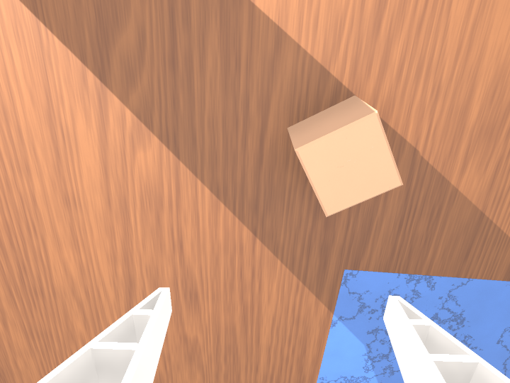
Compared with the fingertips, the block sits off to the side by 4 cm right.
From the end effector fingertips to the spot at x=414, y=54 it is 19 cm.
The side of the gripper that the spot at x=197, y=67 is on is the left.
The horizontal offset in the image from the tool tip to the spot at x=27, y=257 is 20 cm left.
Looking through the camera, the block is about 21 cm away.
Along the tool axis, the spot at x=27, y=257 sits beyond the tool tip by 13 cm.
To bring the jaws onto the block vertically in the wrist view, the gripper should travel 3 cm up.
